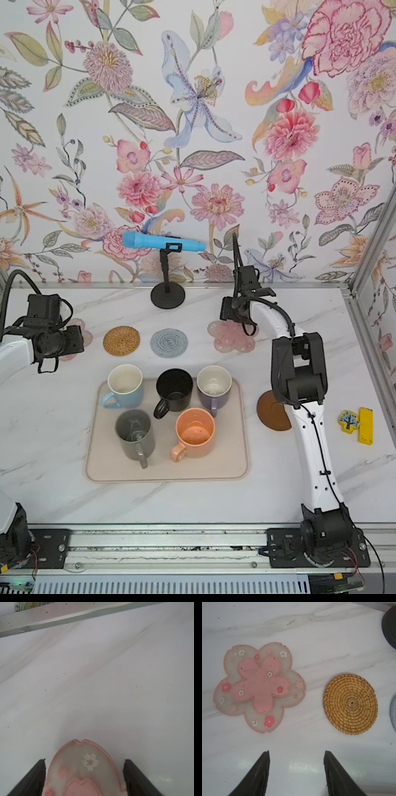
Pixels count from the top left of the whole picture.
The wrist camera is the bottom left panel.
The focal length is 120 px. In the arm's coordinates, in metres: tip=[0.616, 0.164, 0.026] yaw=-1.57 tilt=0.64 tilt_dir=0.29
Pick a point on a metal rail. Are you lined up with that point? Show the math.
Metal rail: at (47, 617)
Spot straight below the gripper: (84, 763)
Gap right in the image ≈ -0.046 m
Gap up in the image ≈ 0.147 m
Image right, in the arm's axes = (cos(yaw), sin(yaw)) = (cos(-1.57), sin(-1.57)) = (0.001, -1.000)
Image up, in the arm's axes = (-sin(yaw), cos(yaw)) = (1.000, 0.001)
Move = gap right × image right + gap up × image up = -0.046 × (0.001, -1.000) + 0.147 × (1.000, 0.001) = (0.147, 0.046) m
New position = tip + move = (0.616, 0.164) + (0.147, 0.046) = (0.763, 0.210) m
Length of the move = √(0.147² + 0.046²) = 0.154 m
Lined up (within 0.02 m)? 0.154 ≥ 0.02, so no
